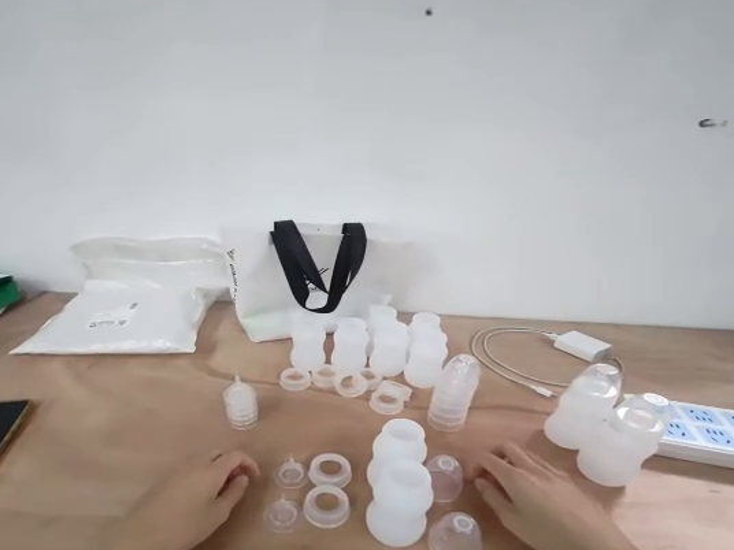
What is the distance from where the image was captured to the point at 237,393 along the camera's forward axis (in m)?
0.482

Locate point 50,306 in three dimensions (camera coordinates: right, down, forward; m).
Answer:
(-0.578, 0.075, 0.724)

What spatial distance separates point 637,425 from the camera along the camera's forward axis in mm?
453

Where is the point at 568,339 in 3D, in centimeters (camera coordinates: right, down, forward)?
(32.5, 14.4, 76.5)

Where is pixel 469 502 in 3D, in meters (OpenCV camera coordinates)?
(0.098, 0.294, 0.425)

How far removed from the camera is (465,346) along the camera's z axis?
0.741 meters

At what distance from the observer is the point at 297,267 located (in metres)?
0.573

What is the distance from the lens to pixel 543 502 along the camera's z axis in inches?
14.10

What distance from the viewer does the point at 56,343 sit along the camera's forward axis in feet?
1.964

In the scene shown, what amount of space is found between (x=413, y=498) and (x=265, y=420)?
23.3cm

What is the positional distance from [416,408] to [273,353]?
0.245 meters

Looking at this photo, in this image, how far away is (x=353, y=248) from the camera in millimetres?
612

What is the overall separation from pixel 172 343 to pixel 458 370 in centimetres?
40.1

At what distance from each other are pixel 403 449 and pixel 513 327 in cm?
52.2

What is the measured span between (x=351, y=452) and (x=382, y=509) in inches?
5.11

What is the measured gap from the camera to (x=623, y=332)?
826 millimetres

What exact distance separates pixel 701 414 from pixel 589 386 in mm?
197

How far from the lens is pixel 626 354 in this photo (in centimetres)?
73.7
